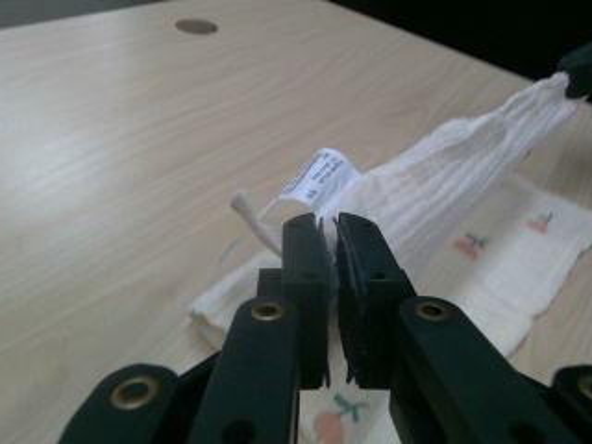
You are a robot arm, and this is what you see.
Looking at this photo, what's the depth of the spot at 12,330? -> 0.182 m.
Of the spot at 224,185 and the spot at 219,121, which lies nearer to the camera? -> The spot at 224,185.
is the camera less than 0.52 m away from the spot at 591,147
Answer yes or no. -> Yes.
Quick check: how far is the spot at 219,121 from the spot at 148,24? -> 0.210 m.
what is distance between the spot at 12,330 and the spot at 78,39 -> 0.328 m.
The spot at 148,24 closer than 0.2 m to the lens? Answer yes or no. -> No.
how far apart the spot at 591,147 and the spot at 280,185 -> 0.338 m.
